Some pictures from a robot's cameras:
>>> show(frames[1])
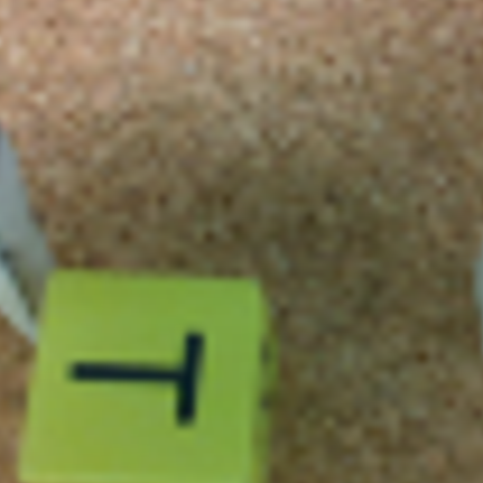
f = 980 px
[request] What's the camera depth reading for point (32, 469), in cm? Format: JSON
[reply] {"value_cm": 14.5}
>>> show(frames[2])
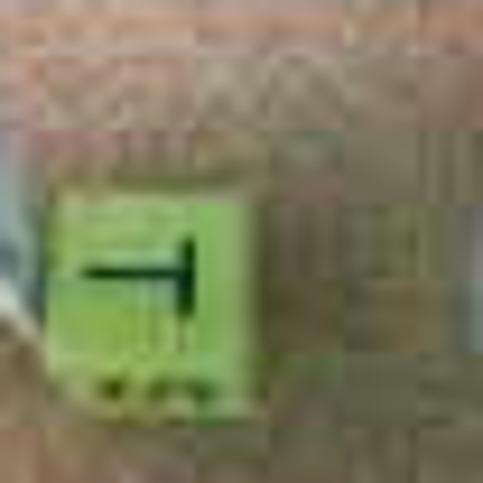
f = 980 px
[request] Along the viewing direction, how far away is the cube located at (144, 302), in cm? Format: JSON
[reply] {"value_cm": 17.2}
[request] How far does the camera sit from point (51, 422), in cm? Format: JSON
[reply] {"value_cm": 19.8}
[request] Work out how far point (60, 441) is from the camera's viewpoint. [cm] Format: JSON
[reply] {"value_cm": 19.6}
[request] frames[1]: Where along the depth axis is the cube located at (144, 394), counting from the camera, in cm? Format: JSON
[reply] {"value_cm": 14.8}
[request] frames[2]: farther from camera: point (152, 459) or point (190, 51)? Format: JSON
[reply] {"value": "point (190, 51)"}
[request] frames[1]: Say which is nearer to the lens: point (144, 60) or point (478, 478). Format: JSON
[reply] {"value": "point (478, 478)"}
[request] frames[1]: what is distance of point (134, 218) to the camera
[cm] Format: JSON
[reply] {"value_cm": 19.8}
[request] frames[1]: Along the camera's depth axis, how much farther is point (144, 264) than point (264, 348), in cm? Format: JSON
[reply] {"value_cm": 3.1}
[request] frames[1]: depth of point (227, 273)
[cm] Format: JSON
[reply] {"value_cm": 19.2}
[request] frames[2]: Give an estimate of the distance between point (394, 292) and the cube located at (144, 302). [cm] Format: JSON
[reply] {"value_cm": 5.9}
